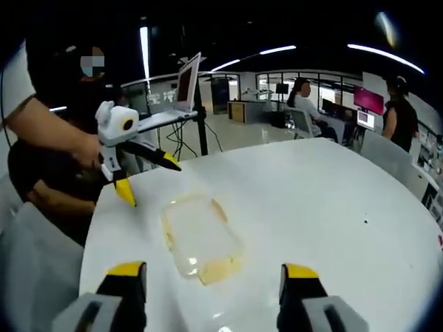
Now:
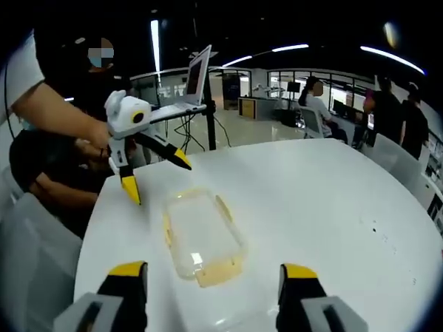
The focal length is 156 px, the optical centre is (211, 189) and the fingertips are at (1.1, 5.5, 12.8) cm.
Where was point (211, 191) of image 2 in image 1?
[207, 195]
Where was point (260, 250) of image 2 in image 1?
[257, 247]
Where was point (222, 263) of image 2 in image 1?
[222, 261]
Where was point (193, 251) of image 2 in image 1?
[192, 252]
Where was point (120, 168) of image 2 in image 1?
[113, 173]
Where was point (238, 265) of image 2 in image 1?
[237, 263]
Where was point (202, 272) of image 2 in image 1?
[203, 270]
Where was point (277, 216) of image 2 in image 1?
[272, 215]
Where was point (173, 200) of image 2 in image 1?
[170, 205]
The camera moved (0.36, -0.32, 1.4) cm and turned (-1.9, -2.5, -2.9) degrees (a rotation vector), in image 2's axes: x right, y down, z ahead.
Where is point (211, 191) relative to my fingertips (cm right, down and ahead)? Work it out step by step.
Same point in image 1: (207, 195)
Lens distortion: small
With the camera's turn undone = (207, 195) rotated by (1.9, 2.5, 2.9) degrees = (214, 190)
Shift in x = 214 - 211 = 3 px, too small to triangulate
Estimated depth ≈ 34.4 cm
Right of the camera = (x - centre x) * depth / focal length = (211 - 211) * 34.4 / 156 = 0.0 cm
Down from the camera = (y - centre y) * depth / focal length = (191 - 189) * 34.4 / 156 = 0.4 cm
Offset = (right, down, depth) - fingertips = (0.0, 0.4, 34.4) - (1.1, 5.5, 12.8) = (-1.1, -5.1, 21.6) cm
If I closed now, would that point be between the fingertips? no
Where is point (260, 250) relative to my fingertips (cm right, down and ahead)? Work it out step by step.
Same point in image 1: (257, 247)
Lens distortion: small
With the camera's turn undone = (257, 247) rotated by (1.9, 2.5, 2.9) degrees = (261, 244)
Shift in y = 244 - 250 = -6 px, too small to triangulate
Estimated depth ≈ 21.4 cm
Right of the camera ≈ 7.4 cm
Down from the camera ≈ 9.2 cm
Offset = (right, down, depth) - fingertips = (7.4, 9.2, 21.4) - (1.1, 5.5, 12.8) = (6.3, 3.7, 8.6) cm
If I closed now, would that point be between the fingertips? no
